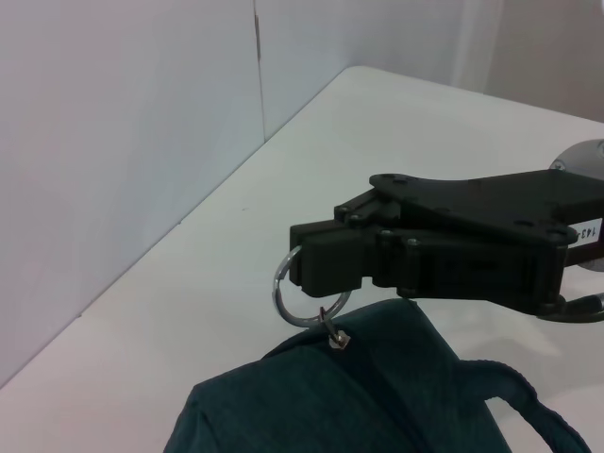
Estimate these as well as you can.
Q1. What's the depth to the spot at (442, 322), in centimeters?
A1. roughly 47.5 cm

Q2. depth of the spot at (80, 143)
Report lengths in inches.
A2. roughly 16.3 in

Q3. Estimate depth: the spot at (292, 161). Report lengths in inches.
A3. roughly 24.9 in

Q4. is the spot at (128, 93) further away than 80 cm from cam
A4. no

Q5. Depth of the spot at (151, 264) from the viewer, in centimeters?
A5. roughly 52.7 cm

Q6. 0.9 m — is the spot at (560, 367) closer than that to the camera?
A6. yes

